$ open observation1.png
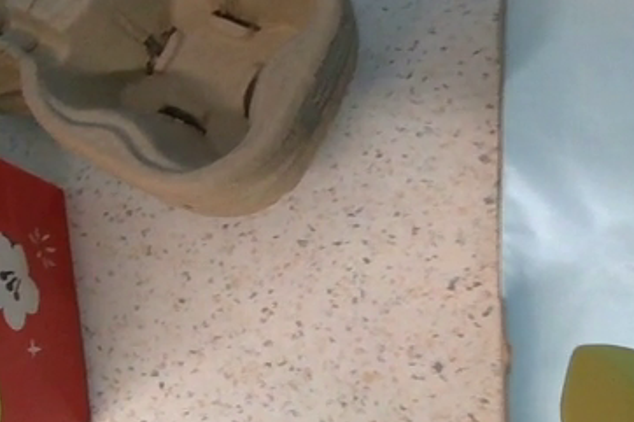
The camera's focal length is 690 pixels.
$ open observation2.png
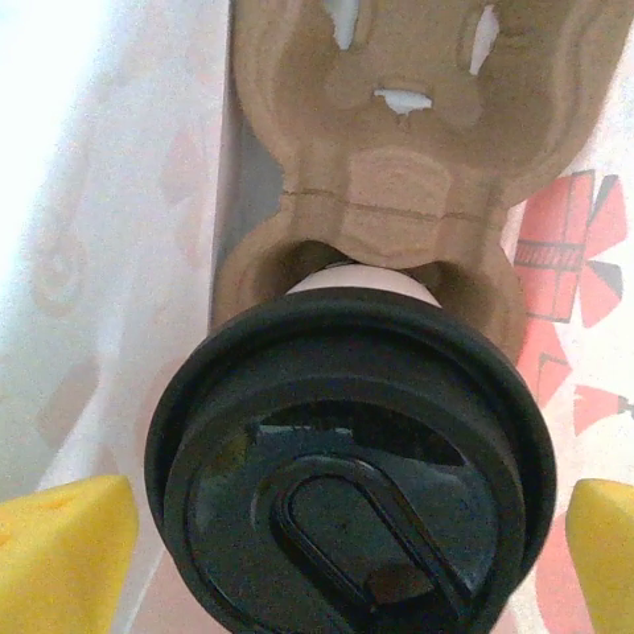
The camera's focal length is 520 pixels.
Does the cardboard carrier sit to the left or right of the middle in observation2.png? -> right
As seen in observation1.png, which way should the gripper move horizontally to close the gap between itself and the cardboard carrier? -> left
